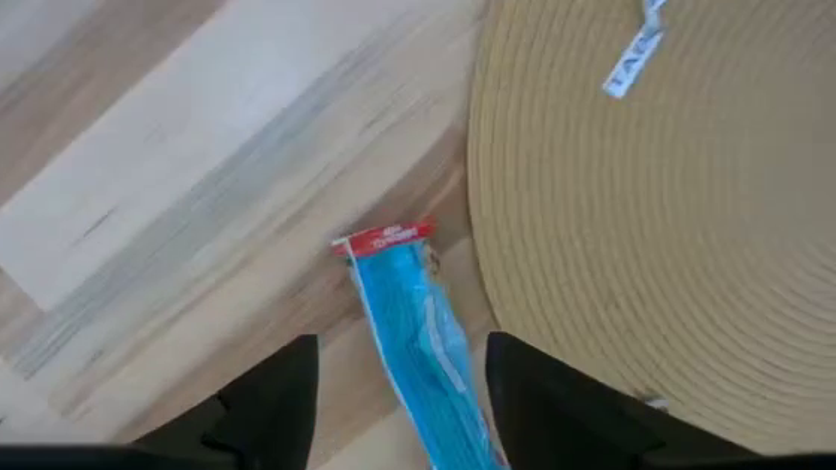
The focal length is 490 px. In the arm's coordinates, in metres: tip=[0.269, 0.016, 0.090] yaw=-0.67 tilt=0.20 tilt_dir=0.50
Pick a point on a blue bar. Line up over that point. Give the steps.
Blue bar: at (421, 354)
Where the gripper would land: (372, 289)
Error right in the picture ≈ 0.020 m
Error up in the picture ≈ -0.027 m
Picture right, in the arm's axes = (cos(yaw), sin(yaw)) = (cos(-0.67), sin(-0.67)) = (0.784, -0.621)
Picture up, in the arm's axes = (-sin(yaw), cos(yaw)) = (0.621, 0.784)
Move = error right × picture right + error up × picture up = 0.020 × (0.784, -0.621) + (-0.027) × (0.621, 0.784) = (-0.001, -0.034) m
Goal = tip + move = (0.269, 0.016) + (-0.001, -0.034) = (0.268, -0.018) m
Distance to move = √((-0.001)² + (-0.034)²) = 0.034 m
Lined up before the move (within 0.02 m)? 0.034 ≥ 0.02, so no
